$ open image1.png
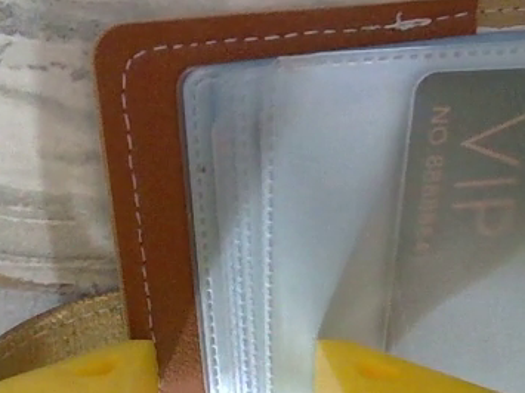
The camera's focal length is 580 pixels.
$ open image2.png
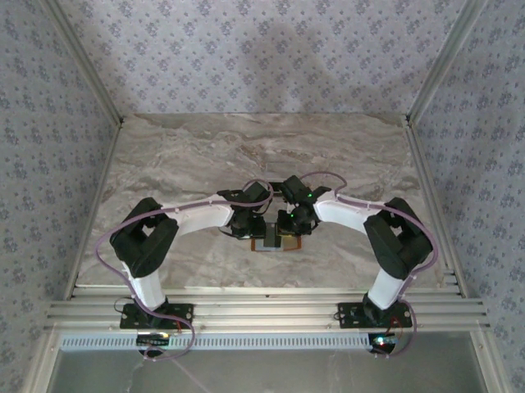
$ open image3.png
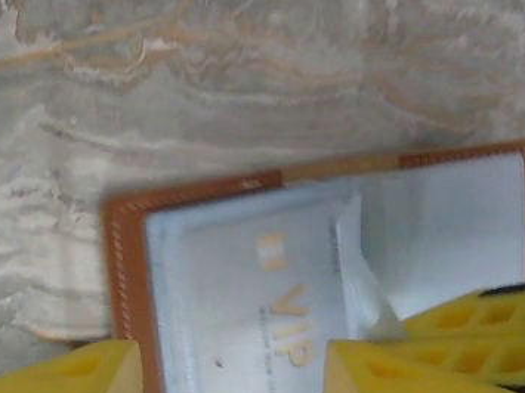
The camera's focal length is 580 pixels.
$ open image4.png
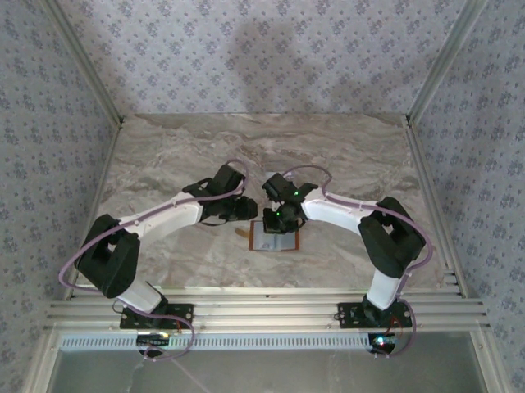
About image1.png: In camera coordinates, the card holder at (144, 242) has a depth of 8.6cm.
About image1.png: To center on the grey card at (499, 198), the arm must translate right.
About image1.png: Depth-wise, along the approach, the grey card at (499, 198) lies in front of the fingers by 0.9cm.
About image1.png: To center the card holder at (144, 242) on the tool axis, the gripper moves 1.3cm left and 2.3cm up.
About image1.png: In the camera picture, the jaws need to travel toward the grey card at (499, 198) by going up.
